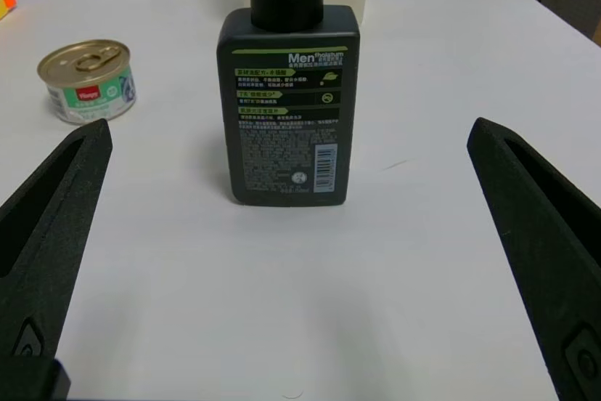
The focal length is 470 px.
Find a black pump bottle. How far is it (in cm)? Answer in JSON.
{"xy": [290, 37], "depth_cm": 19.9}
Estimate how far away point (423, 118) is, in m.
0.320
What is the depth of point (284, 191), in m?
0.254
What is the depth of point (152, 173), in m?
0.292
